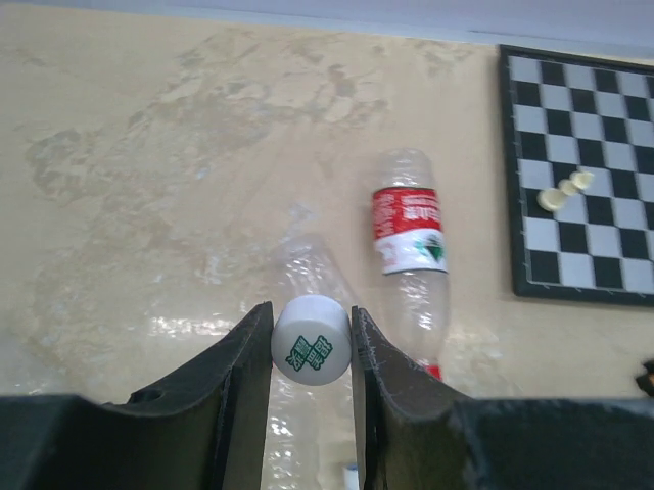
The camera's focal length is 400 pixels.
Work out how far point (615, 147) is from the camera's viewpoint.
462 mm

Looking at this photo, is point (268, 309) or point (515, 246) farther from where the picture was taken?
Point (515, 246)

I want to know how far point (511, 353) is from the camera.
401 mm

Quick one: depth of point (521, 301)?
418 mm

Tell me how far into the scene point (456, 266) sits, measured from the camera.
421 mm

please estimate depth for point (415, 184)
377 mm

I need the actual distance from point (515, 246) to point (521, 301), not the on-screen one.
59 mm

